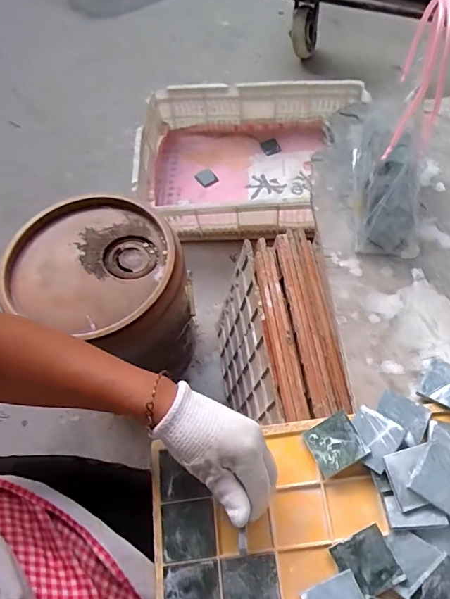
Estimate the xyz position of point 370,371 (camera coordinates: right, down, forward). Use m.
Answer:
(0.159, 0.079, 0.455)

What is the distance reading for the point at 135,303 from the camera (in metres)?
0.667

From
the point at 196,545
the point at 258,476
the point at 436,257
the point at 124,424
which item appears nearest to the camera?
the point at 258,476

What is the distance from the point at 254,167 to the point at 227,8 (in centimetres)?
39.6

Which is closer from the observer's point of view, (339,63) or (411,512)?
(411,512)

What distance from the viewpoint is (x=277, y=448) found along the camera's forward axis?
1.396 ft

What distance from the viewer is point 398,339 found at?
467mm

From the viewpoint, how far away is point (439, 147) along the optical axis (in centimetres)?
57.4

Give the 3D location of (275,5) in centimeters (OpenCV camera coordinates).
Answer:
(12.8, -72.2, 111.8)

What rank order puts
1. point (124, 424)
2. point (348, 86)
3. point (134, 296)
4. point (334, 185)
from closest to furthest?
point (334, 185) < point (134, 296) < point (124, 424) < point (348, 86)

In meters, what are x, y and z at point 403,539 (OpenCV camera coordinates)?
(0.156, 0.210, 0.353)

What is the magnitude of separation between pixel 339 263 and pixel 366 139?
6.52 inches

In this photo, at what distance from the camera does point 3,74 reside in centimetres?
116.9

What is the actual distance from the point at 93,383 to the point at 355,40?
1.149m

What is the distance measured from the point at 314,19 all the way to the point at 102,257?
84.9 centimetres

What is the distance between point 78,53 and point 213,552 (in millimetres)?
1159

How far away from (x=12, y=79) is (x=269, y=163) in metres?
0.690

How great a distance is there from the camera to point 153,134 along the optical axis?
1.086m

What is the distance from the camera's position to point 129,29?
1.163 meters

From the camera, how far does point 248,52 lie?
4.039ft

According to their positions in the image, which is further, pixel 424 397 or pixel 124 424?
pixel 124 424

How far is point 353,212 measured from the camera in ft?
1.828

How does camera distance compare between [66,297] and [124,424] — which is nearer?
[66,297]
